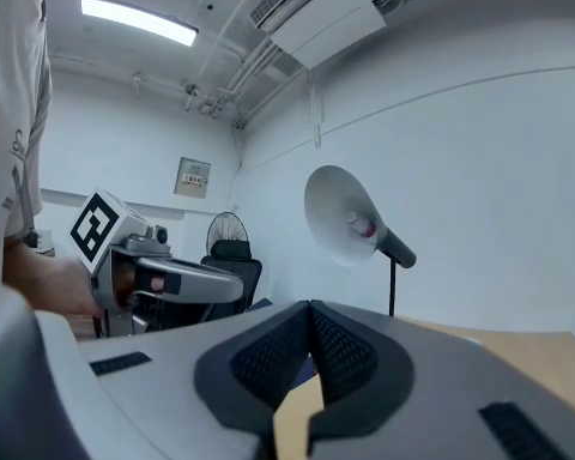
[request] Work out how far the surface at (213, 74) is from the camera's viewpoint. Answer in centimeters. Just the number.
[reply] 188.3
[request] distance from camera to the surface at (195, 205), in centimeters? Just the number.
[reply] 251.4
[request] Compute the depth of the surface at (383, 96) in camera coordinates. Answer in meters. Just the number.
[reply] 1.020
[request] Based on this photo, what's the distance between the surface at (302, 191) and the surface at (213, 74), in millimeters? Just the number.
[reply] 2074
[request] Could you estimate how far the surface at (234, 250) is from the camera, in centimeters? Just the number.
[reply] 150.4
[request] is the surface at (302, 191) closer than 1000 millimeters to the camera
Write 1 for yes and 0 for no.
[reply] 0
